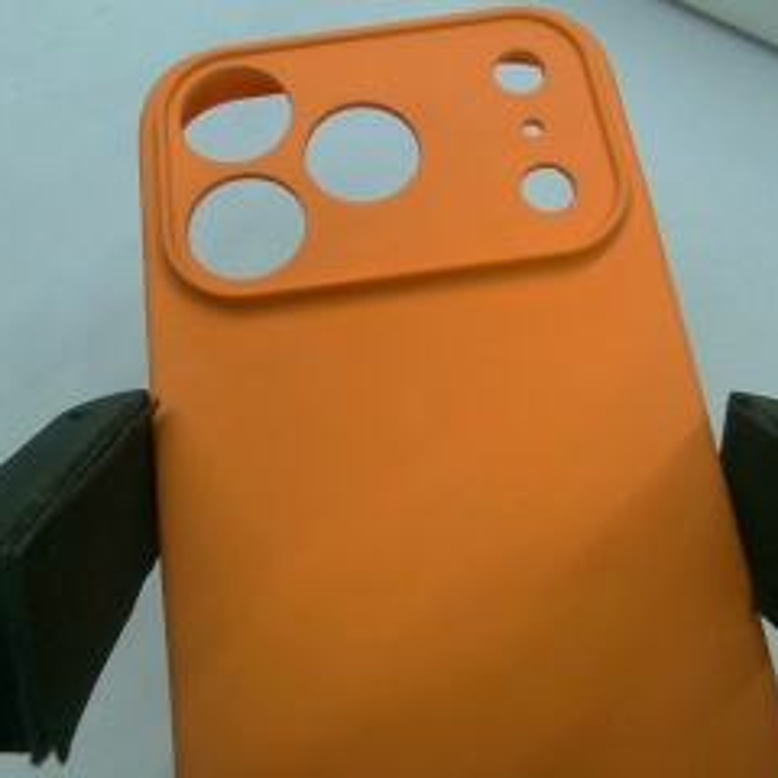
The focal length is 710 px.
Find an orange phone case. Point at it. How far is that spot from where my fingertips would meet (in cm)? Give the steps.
Where the fingertips would meet: at (420, 435), depth ≈ 11.4 cm
Orange phone case: at (458, 591), depth ≈ 8.1 cm
Forward = object depth - fingertip depth = 8.1 - 11.4 = -3.3 cm
Right of the fingertips ≈ 0.2 cm
Down from the fingertips ≈ 1.6 cm
Straight-line distance = √(forward² + right² + down²) = √((-3.3)² + 0.2² + 1.6²) = 3.7 cm
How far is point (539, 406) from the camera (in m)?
0.086
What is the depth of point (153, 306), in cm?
9.1
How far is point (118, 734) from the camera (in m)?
0.163
